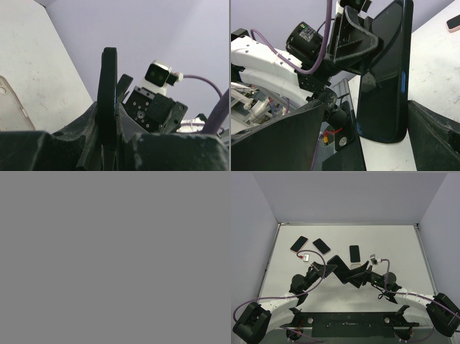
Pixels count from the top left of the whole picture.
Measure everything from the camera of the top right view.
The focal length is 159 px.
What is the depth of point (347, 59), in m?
0.212
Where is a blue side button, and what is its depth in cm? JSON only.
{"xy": [403, 82], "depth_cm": 13.7}
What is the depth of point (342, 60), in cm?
21.9
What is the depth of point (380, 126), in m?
0.146
